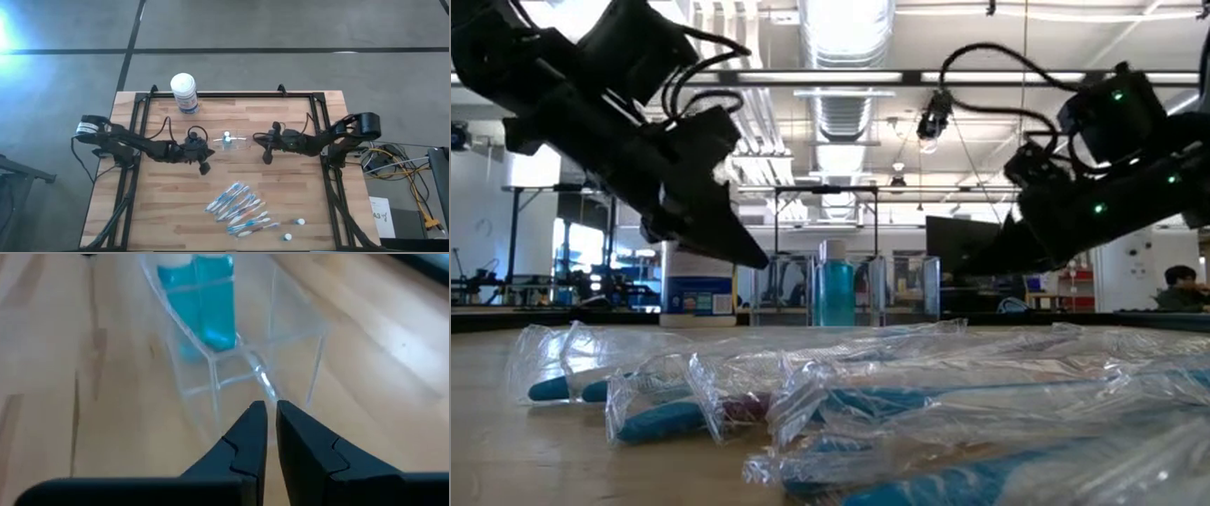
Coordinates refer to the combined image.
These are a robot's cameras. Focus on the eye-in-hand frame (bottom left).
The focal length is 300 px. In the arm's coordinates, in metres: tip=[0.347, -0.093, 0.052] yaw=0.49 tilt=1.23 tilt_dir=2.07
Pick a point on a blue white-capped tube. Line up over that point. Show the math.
Blue white-capped tube: at (211, 282)
Where the gripper would land: (271, 498)
Error right in the image ~ -0.034 m
Error up in the image ~ 0.110 m
Image right, in the arm's axes = (cos(yaw), sin(yaw)) = (cos(0.49), sin(0.49)) = (0.882, 0.471)
Image up, in the arm's axes = (-sin(yaw), cos(yaw)) = (-0.471, 0.882)
Move = error right * image right + error up * image up = -0.034 * (0.882, 0.471) + 0.110 * (-0.471, 0.882) = (-0.082, 0.081) m
New position = tip + move = (0.347, -0.093) + (-0.082, 0.081) = (0.265, -0.012) m
Distance to move = sqrt((-0.082)**2 + 0.081**2) = 0.115 m
Lined up already (within 0.02 m)? 0.115 >= 0.02, so no
